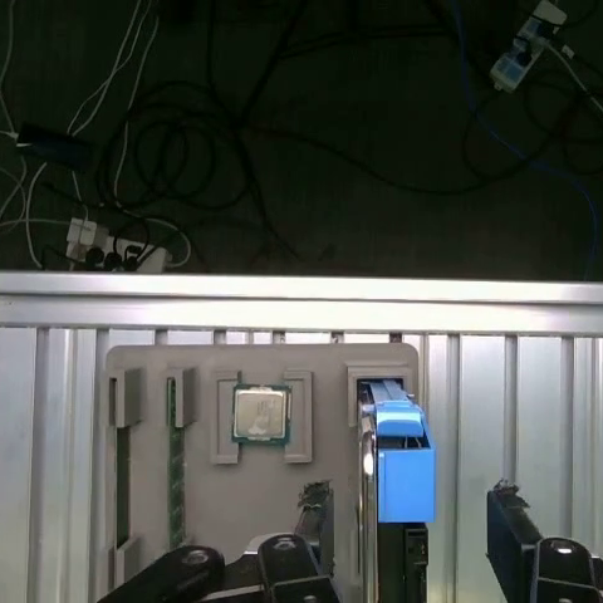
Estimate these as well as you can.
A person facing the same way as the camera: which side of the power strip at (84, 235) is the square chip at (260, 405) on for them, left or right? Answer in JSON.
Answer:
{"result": "right"}
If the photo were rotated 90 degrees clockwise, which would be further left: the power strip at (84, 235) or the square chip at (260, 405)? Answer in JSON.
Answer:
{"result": "the square chip"}
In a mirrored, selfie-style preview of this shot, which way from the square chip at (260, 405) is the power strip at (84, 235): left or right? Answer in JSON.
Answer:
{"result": "right"}
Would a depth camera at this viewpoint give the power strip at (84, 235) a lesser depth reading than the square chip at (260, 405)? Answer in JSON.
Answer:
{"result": "no"}
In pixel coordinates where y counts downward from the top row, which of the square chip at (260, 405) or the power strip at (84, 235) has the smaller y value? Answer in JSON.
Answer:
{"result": "the power strip"}
